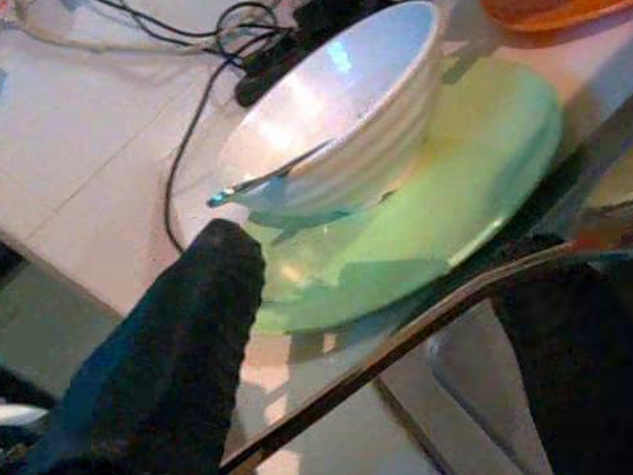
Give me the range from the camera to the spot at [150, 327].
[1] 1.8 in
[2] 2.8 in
2
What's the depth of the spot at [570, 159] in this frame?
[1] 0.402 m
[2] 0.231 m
2
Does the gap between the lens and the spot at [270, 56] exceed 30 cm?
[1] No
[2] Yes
2
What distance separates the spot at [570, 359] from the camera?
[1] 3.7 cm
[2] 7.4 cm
2
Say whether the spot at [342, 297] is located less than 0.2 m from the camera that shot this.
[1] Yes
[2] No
2
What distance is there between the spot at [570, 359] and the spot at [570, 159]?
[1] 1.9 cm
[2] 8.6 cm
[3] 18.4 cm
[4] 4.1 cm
3
